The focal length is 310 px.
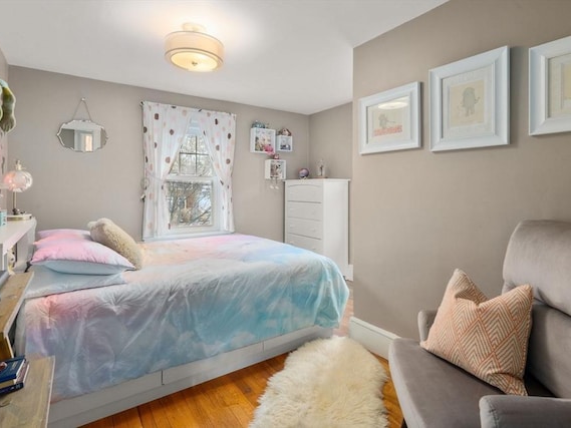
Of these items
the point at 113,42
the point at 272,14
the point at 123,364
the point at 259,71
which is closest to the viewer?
the point at 123,364

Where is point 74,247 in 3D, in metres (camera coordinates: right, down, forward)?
(-1.26, 0.20, 1.84)

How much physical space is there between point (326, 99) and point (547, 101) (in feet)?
9.31

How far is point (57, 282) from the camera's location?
5.55 feet

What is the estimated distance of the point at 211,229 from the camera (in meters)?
4.15

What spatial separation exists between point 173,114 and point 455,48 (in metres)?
2.95

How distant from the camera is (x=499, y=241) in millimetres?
1762

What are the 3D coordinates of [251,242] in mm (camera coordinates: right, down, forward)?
(-355, 291, 3203)

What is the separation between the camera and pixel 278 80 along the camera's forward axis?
11.0 ft

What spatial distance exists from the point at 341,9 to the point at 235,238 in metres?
2.39

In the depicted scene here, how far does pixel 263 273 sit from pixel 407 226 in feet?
3.58

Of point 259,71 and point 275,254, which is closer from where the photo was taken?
point 275,254

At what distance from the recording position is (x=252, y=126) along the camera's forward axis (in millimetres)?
4350

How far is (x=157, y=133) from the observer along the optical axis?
3.58m

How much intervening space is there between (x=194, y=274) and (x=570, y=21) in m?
2.41

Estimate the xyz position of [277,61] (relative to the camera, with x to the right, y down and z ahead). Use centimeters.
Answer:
(-8, -140, 285)

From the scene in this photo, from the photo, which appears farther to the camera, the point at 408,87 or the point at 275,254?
the point at 275,254

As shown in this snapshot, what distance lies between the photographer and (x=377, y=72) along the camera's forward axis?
2.43m

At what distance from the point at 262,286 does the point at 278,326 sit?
0.34 meters

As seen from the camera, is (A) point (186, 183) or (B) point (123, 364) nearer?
(B) point (123, 364)

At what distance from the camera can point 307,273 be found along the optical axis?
2.42 m

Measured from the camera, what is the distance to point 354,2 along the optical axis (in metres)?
1.98

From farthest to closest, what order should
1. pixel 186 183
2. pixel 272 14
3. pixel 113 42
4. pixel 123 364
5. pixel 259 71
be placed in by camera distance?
pixel 186 183 → pixel 259 71 → pixel 113 42 → pixel 272 14 → pixel 123 364
